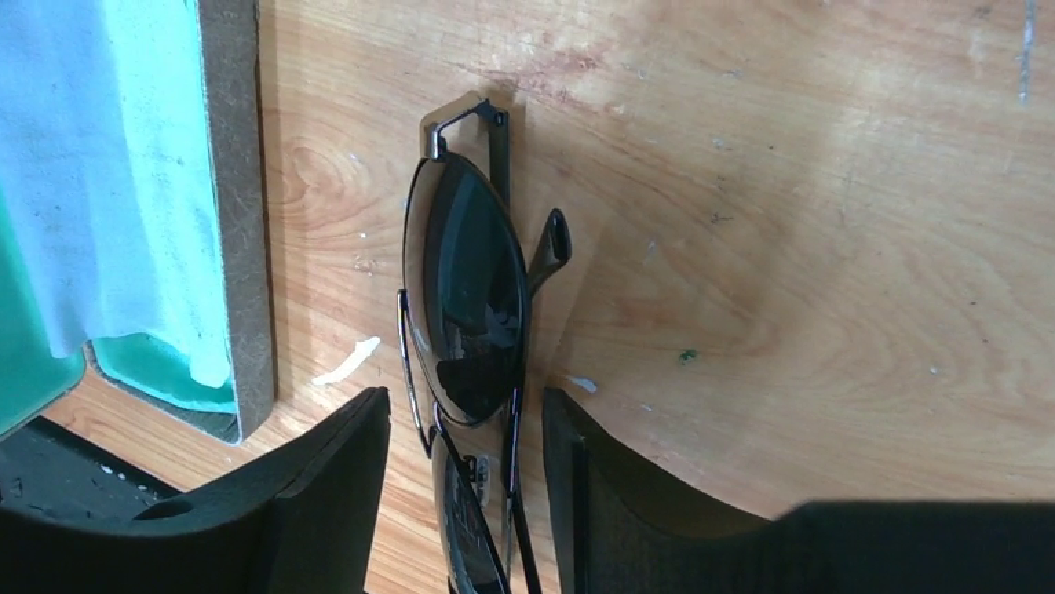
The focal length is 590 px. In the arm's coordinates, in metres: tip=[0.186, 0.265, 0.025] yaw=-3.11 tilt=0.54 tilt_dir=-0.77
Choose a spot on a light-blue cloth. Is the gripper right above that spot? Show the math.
Light-blue cloth: pixel (86, 82)
Going straight down, the gripper lands at: (464, 404)
Error right in the picture: about -0.105 m
Error up in the picture: about 0.072 m
Picture right, in the arm's axes = (cos(yaw), sin(yaw)) = (cos(-3.11), sin(-3.11)) = (-1.000, -0.032)
Picture up, in the arm's axes = (-sin(yaw), cos(yaw)) = (0.032, -1.000)
Move = error right * picture right + error up * picture up = -0.105 * (-1.000, -0.032) + 0.072 * (0.032, -1.000) = (0.107, -0.069) m
New position = tip + move = (0.186, 0.265) + (0.107, -0.069) = (0.293, 0.196) m
Distance to move = sqrt(0.107^2 + (-0.069)^2) = 0.127 m
Lined up (within 0.02 m)? 0.127 >= 0.02, so no
